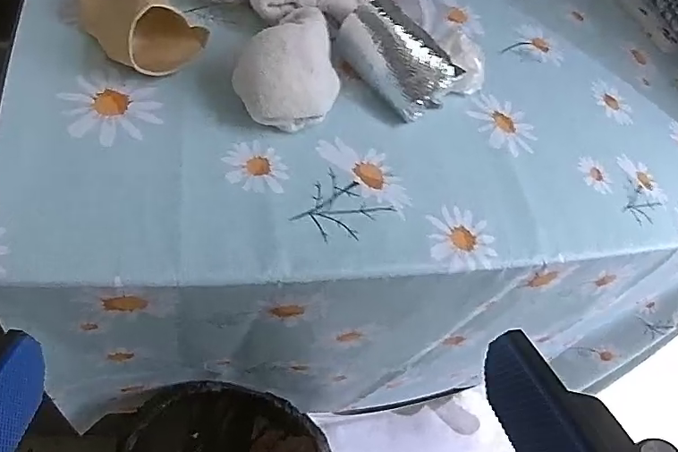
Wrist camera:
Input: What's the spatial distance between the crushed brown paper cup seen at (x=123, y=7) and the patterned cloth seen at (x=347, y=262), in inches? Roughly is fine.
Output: About 8 inches.
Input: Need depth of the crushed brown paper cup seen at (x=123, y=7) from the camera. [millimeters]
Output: Around 330 millimeters.
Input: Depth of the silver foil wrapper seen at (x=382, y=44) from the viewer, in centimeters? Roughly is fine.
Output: The silver foil wrapper seen at (x=382, y=44) sits about 37 centimeters away.
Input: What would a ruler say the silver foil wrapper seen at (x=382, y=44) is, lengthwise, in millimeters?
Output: Best guess, 88 millimeters.
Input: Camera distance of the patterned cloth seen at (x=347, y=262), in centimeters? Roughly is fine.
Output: Looks like 32 centimeters.
